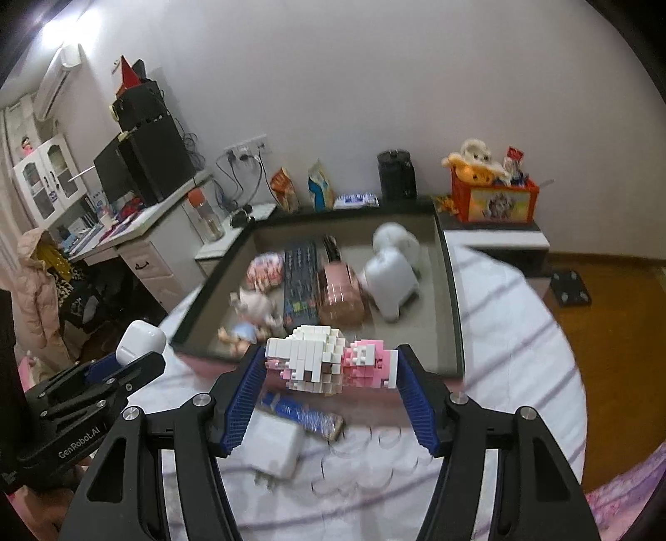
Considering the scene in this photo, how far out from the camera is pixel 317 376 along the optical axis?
88 millimetres

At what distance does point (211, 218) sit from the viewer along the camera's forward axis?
1041 mm

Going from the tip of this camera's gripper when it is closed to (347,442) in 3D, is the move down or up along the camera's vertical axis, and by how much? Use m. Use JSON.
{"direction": "down", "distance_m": 0.093}

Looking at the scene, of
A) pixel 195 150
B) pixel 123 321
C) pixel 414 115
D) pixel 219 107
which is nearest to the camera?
pixel 414 115

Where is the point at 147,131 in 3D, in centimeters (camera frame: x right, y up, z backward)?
(-78.0, 66.6, -75.1)

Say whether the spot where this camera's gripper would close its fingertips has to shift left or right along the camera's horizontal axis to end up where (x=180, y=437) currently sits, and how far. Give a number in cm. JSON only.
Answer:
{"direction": "left", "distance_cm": 4.1}

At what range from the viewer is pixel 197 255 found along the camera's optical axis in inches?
42.16

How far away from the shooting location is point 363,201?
103.9 cm

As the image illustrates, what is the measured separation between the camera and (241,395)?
0.253ft

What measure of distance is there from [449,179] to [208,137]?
1.142m

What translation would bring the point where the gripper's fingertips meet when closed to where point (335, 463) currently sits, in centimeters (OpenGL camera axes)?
(0.5, -10.7, -4.2)

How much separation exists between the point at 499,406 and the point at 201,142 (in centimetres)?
143.1

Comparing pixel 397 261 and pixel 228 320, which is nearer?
pixel 397 261

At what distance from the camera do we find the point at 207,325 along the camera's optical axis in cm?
28.7

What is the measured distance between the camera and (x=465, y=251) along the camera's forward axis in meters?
0.304

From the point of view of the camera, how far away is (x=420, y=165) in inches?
36.97

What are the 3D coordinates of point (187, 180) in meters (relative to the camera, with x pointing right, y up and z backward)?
(-0.673, 0.501, -1.024)

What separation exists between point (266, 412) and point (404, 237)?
0.726 feet

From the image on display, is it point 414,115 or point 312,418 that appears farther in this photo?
point 414,115

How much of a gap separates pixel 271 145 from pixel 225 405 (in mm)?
1173

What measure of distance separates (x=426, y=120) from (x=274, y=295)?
3.038 ft

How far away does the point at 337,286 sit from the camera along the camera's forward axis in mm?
250

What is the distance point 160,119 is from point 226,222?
644 mm

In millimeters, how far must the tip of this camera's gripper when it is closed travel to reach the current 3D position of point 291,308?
161

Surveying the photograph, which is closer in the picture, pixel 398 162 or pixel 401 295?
pixel 401 295

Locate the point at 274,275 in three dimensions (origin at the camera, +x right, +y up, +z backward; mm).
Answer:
(-69, 13, -324)

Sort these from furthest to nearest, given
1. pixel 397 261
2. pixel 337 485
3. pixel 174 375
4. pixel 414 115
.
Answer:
pixel 414 115
pixel 174 375
pixel 397 261
pixel 337 485
